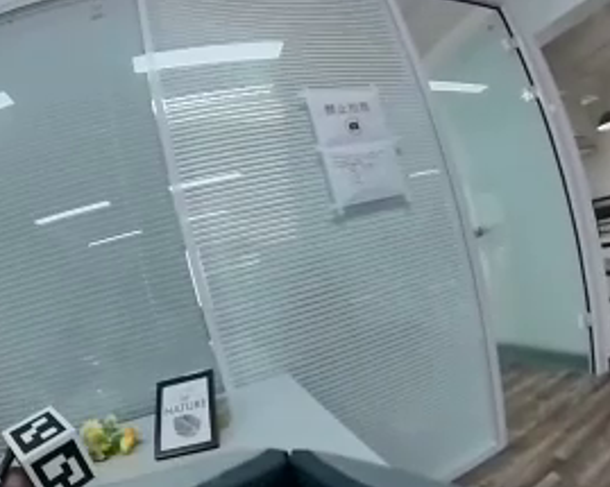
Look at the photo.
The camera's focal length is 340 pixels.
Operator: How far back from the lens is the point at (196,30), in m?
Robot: 1.217 m
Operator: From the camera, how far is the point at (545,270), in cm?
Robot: 169.2 cm
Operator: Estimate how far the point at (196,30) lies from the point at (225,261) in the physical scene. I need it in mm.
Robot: 923 mm
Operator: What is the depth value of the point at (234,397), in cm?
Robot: 97.9 cm
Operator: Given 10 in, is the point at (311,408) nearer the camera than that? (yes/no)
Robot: no
